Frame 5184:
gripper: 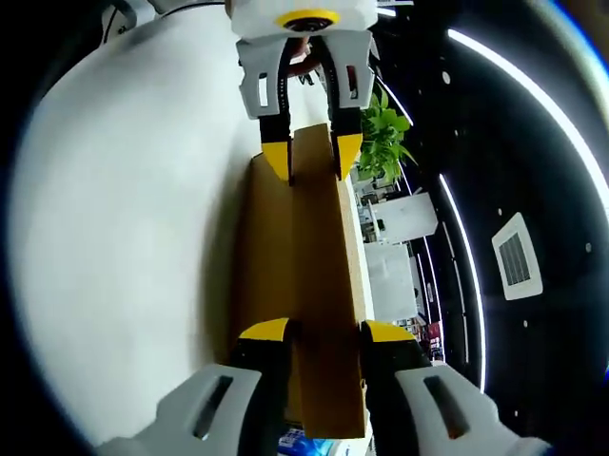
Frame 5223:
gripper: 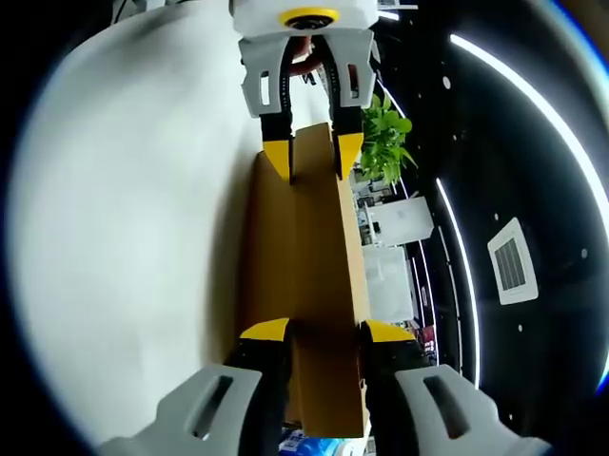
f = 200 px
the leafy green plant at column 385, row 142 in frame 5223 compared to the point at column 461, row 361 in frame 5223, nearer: leafy green plant at column 385, row 142 in frame 5223
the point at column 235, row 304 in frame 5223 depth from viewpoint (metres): 0.158
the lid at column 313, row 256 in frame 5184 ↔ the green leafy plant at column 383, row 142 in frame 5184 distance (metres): 0.649
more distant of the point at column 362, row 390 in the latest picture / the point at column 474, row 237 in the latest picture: point at column 474, row 237 in the latest picture
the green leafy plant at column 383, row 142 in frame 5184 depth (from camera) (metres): 0.640
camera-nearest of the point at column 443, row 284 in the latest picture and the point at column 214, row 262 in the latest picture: point at column 214, row 262 in the latest picture
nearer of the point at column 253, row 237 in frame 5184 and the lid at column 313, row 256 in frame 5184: lid at column 313, row 256 in frame 5184
